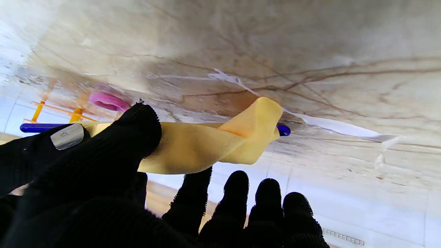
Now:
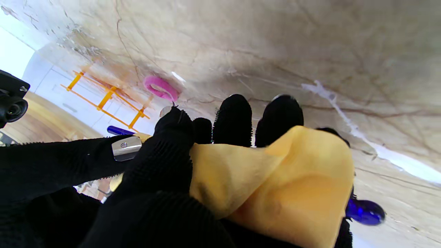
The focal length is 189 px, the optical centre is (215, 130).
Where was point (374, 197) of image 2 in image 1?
[331, 158]
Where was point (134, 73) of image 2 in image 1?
[82, 93]
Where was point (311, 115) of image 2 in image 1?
[236, 99]
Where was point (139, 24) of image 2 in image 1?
[48, 47]
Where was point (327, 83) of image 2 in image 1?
[225, 69]
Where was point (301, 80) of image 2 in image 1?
[205, 71]
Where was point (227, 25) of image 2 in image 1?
[113, 33]
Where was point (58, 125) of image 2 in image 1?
hidden
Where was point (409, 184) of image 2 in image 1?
[347, 142]
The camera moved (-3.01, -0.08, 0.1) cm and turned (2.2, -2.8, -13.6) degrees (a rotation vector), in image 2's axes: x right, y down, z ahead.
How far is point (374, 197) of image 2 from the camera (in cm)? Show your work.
Same point in image 1: (331, 158)
Lens distortion: small
Corrected for the turn = (331, 158) rotated by (-2.2, 2.8, 13.6) degrees = (334, 195)
Shift in x = 334 - 374 = -40 px
Pixels from centre = 334 - 215 = 119 px
Depth = (focal length * move right - pixels from centre * move ahead) / shift = (189 * (-3.01) - 119 * 0.1) / (-40) = (-568.89 - 11.9) / (-40) = -580.79 / (-40) = 14.5 cm
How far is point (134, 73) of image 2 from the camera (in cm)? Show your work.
Same point in image 1: (82, 93)
Lens distortion: small
Corrected for the turn = (82, 93) rotated by (-2.2, 2.8, 13.6) degrees = (107, 74)
Shift in x = 107 - 134 = -27 px
Pixels from centre = 107 - 215 = -108 px
Depth = (focal length * move right - pixels from centre * move ahead) / shift = (189 * (-3.01) - (-108) * 0.1) / (-27) = (-568.89 - (-10.8)) / (-27) = -558.09 / (-27) = 20.7 cm
